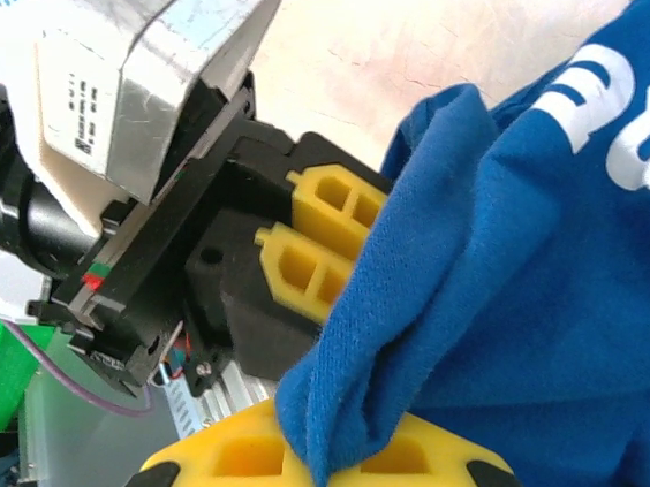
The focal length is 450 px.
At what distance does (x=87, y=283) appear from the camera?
0.110m

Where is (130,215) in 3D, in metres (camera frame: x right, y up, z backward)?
(-0.052, 0.007, -0.121)

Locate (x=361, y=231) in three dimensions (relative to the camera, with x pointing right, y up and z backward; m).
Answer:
(0.010, 0.003, -0.132)

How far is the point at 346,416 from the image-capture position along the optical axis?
6.5cm

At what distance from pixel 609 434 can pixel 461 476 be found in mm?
142

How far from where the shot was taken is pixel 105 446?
556 millimetres

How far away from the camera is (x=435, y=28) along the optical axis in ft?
1.080

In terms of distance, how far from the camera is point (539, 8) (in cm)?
27.5

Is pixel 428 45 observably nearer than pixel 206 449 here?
No

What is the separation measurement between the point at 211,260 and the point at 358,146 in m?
0.258

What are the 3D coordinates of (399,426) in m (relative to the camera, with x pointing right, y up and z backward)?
(0.012, -0.029, -0.073)

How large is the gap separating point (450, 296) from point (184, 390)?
435 mm

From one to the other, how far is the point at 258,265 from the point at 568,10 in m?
0.257

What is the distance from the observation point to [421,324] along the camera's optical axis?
74 mm

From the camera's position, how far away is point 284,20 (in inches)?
18.65

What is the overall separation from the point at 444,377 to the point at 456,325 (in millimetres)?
65

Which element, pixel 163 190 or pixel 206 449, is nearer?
pixel 206 449

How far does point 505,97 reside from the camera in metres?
0.280

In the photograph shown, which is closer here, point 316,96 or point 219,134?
point 219,134

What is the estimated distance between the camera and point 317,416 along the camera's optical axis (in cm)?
6.2

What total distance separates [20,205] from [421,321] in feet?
0.409

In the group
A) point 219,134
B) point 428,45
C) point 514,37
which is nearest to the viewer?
point 219,134

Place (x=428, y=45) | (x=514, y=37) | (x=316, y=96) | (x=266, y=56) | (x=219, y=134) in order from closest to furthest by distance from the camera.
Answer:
1. (x=219, y=134)
2. (x=514, y=37)
3. (x=428, y=45)
4. (x=316, y=96)
5. (x=266, y=56)
